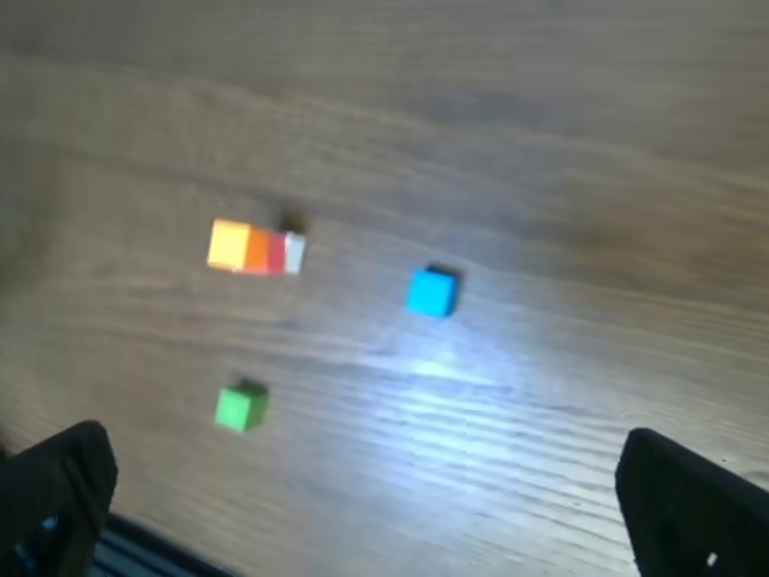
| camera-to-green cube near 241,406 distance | 15.0 inches |
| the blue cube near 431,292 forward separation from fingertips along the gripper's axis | 8.7 inches |
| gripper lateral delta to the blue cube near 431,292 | 1.6 inches to the right |
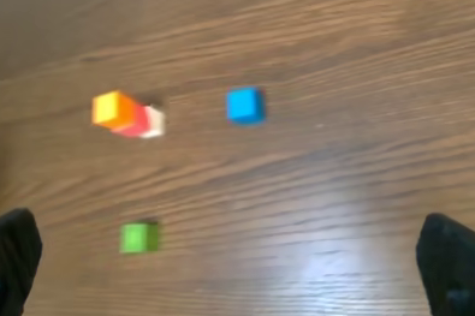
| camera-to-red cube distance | 15.4 inches |
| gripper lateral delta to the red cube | 3.8 inches to the left |
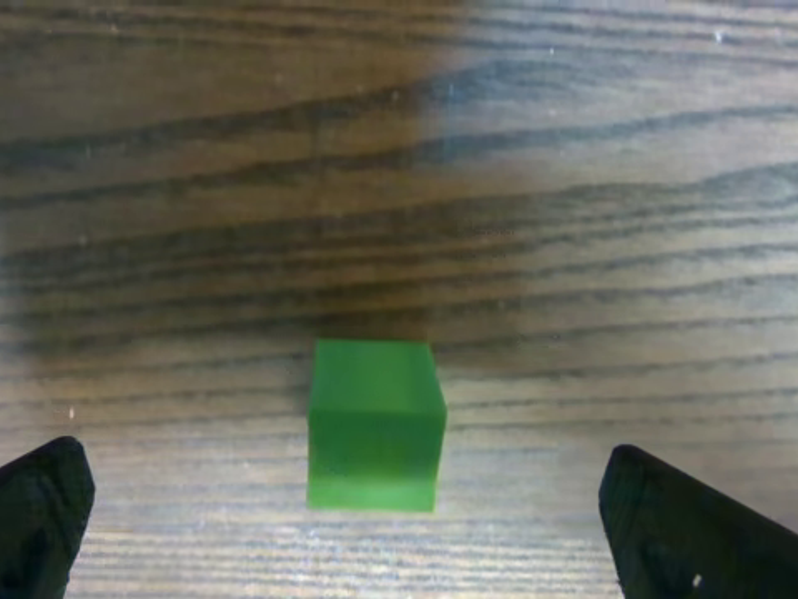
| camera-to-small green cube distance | 4.0 inches |
